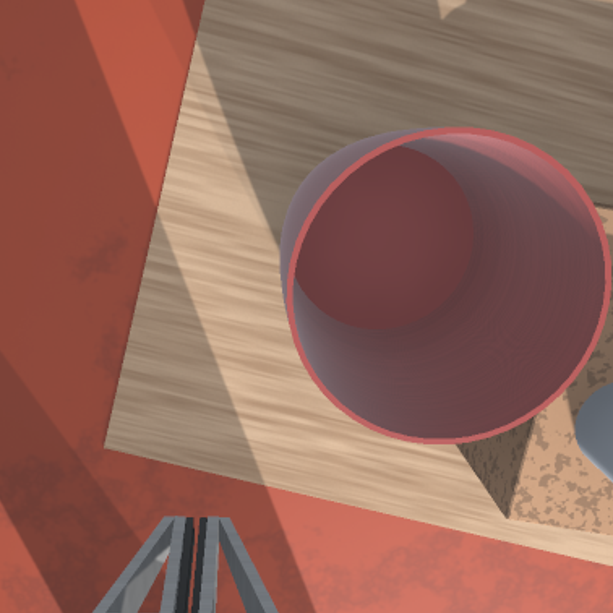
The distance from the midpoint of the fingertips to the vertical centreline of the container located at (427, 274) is 5.9 cm.
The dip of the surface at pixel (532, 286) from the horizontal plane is 88 deg.
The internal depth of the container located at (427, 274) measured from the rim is 8.5 cm.
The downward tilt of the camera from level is 76 deg.
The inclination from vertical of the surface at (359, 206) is 90 deg.
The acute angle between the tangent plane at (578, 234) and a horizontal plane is 90 deg.
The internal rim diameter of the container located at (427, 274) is 6.9 cm.
